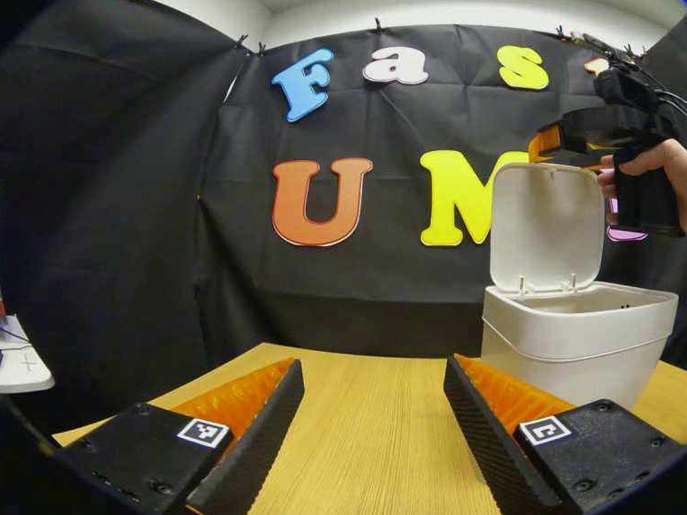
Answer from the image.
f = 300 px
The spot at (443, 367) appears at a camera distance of 62.0 cm.
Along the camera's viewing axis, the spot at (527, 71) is 64.1 cm out.
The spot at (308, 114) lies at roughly 80.4 cm from the camera.
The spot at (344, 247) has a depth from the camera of 75.8 cm.
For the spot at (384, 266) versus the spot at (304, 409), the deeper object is the spot at (384, 266).
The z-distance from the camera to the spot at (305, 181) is 79.5 cm.
